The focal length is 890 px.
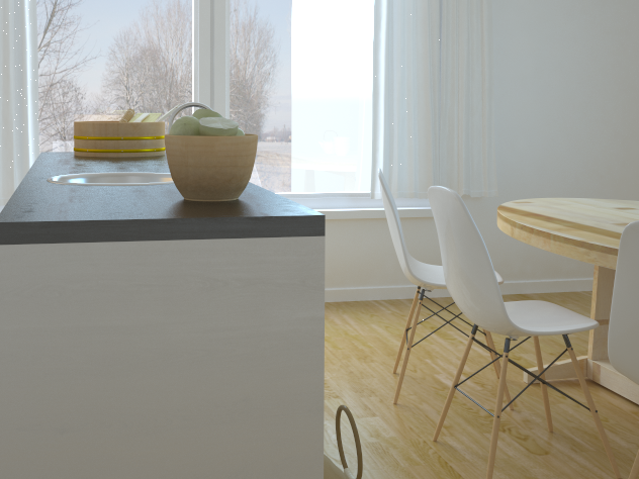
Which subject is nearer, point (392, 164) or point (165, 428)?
point (165, 428)

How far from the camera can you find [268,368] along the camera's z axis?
1709 mm

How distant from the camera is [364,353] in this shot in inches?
169

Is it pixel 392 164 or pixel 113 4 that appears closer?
pixel 113 4

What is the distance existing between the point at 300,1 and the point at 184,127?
3.47 meters

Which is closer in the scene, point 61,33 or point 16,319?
point 16,319

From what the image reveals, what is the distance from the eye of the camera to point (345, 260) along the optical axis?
5360mm

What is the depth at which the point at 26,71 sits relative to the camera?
4.63 meters

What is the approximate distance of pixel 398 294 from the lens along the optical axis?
17.9ft

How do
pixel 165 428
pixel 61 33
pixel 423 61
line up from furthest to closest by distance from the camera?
1. pixel 423 61
2. pixel 61 33
3. pixel 165 428

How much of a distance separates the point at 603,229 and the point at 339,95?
240cm

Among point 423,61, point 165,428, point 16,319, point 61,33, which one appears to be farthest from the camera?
point 423,61

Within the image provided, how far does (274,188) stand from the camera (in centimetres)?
527

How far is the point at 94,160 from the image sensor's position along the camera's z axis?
10.8 ft

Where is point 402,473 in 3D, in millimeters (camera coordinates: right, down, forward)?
(258, 729, 2939)

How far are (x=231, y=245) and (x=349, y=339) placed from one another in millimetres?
2943

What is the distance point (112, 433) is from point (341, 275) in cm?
375

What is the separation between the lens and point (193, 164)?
1.86 metres

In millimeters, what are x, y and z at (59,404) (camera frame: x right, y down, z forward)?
(-465, 294, 1613)

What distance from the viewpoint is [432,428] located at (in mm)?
3334

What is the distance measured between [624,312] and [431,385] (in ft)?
5.44

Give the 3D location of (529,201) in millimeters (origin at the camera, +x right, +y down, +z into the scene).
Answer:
(944, -176, 4120)

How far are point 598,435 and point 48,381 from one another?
230 centimetres
